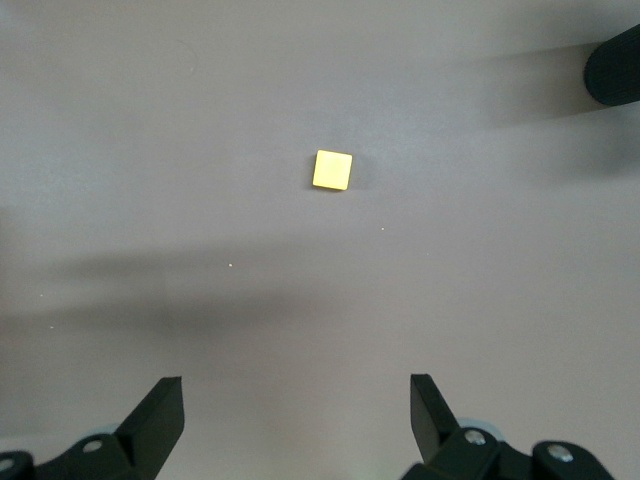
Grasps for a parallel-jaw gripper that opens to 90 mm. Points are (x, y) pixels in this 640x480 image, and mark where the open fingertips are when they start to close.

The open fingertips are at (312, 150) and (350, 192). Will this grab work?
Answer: Yes

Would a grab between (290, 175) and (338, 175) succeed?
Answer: No

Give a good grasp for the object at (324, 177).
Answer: [[309, 167], [355, 174]]

